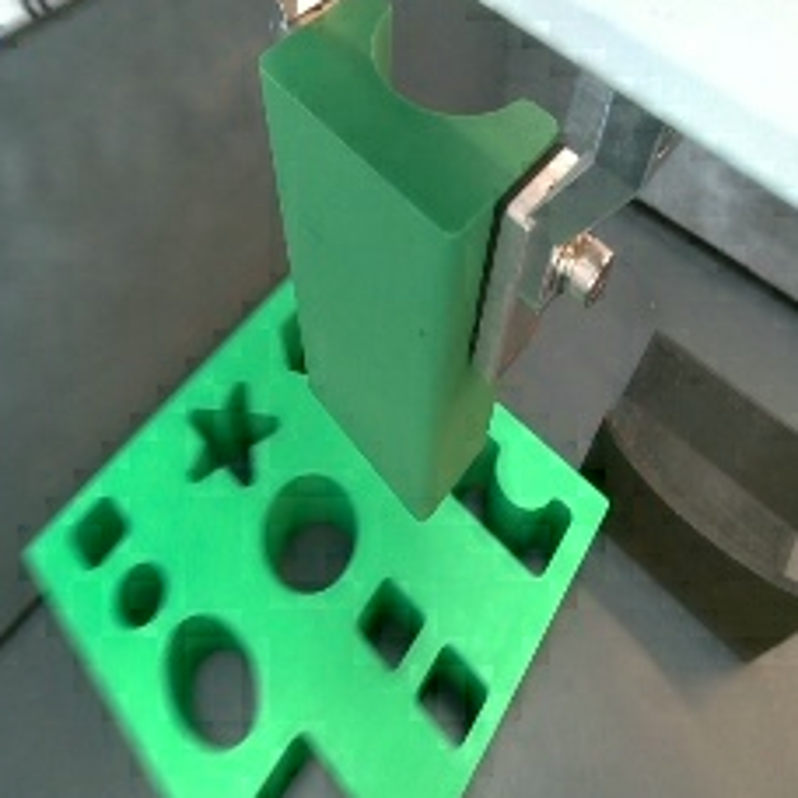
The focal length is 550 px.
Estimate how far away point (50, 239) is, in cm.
32.8
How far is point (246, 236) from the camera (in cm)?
39.5
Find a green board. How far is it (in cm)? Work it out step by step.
Pixel: (176, 551)
Edges: (100, 472), (509, 703)
Apparent span = sqrt((509 - 100)^2 + (703 - 472)^2) = 470 px
Real span: about 24.0 cm
Distance from the camera = focal length * real span / apparent span = 550 * 24.0 / 470 = 28.1 cm
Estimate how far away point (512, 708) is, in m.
0.303
